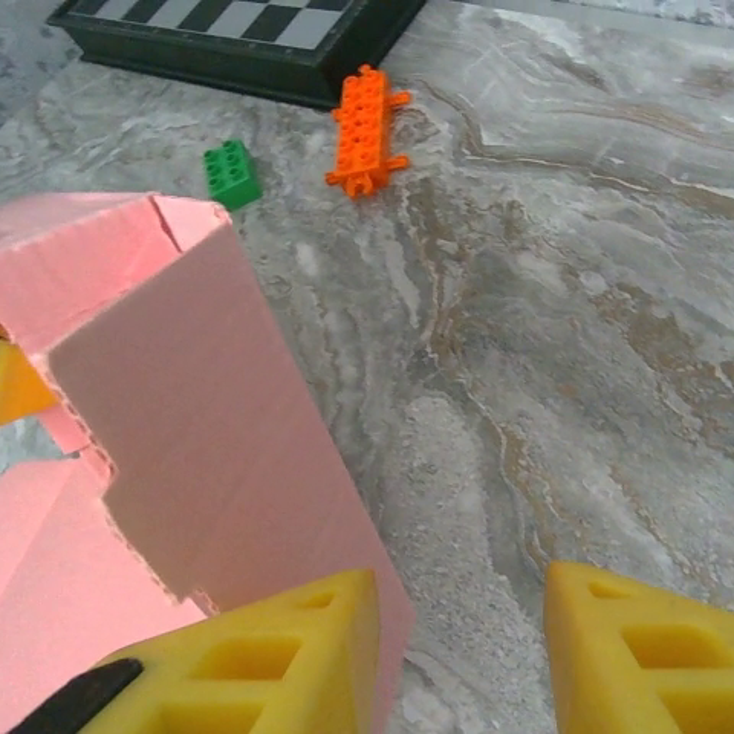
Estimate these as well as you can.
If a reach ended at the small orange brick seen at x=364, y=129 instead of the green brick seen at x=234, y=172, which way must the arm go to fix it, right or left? Left
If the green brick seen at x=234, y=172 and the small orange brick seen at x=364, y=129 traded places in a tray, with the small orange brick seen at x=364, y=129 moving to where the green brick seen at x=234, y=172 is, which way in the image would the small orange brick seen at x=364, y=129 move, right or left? Left
